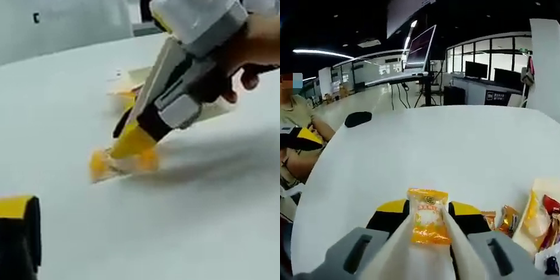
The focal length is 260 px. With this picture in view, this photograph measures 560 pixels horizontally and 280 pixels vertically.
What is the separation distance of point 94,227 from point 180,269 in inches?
3.27

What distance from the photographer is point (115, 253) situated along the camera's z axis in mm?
189

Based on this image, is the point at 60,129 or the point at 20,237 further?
the point at 60,129

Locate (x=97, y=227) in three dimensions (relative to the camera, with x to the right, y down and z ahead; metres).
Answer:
(-0.038, 0.077, 0.215)

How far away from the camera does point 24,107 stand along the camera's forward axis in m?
0.497

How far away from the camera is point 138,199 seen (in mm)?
239

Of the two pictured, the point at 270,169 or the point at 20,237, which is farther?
the point at 270,169

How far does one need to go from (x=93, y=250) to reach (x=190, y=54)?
0.194 m

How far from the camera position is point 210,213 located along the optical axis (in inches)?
8.24

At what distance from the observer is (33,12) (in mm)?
2277

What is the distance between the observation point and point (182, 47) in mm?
234

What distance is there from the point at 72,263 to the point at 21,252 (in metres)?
0.126

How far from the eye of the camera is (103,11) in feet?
3.680

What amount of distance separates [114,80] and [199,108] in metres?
0.386

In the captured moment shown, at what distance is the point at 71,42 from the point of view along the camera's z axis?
111.6 cm

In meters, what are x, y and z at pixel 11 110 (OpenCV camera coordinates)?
(-0.268, -0.048, 0.491)

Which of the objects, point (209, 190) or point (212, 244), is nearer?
point (212, 244)

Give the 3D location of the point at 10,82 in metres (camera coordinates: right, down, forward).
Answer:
(-0.394, -0.152, 0.698)

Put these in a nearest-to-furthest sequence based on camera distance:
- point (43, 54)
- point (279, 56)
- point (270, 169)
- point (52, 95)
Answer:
point (279, 56), point (270, 169), point (52, 95), point (43, 54)

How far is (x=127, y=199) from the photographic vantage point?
0.792 feet

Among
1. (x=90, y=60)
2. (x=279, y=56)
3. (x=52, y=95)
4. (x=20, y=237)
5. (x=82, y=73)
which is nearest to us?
(x=20, y=237)

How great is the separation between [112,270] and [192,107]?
0.487 feet

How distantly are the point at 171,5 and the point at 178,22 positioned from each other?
0.016m
